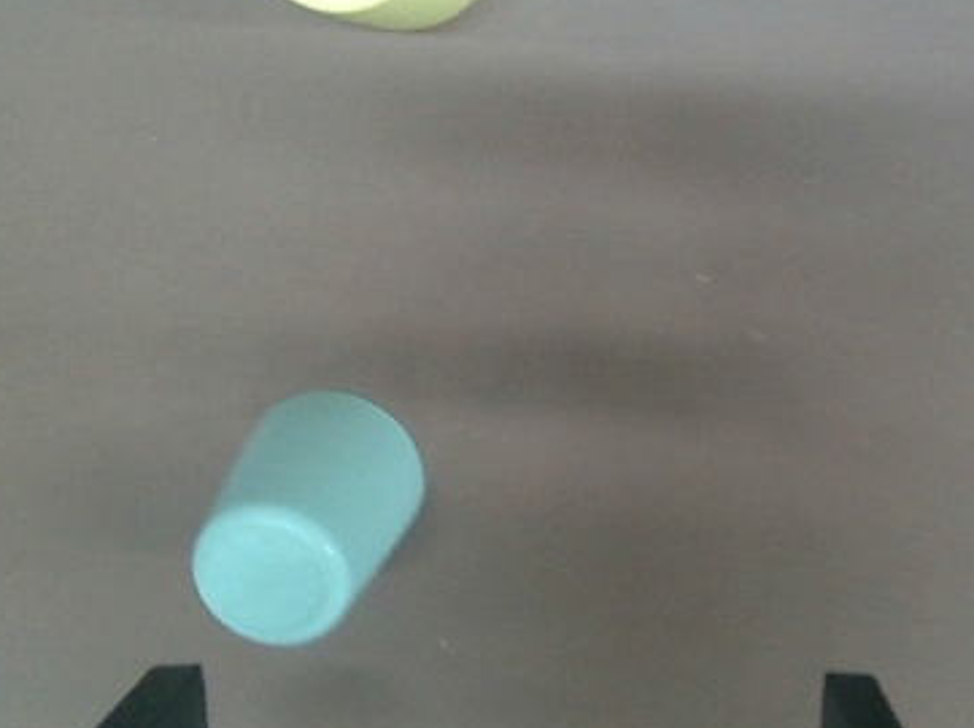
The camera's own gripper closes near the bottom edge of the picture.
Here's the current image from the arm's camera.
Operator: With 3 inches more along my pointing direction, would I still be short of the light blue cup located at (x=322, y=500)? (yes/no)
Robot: yes
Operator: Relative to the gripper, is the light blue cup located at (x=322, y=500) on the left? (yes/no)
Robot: yes
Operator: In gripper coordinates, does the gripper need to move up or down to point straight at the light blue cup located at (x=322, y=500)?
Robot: down
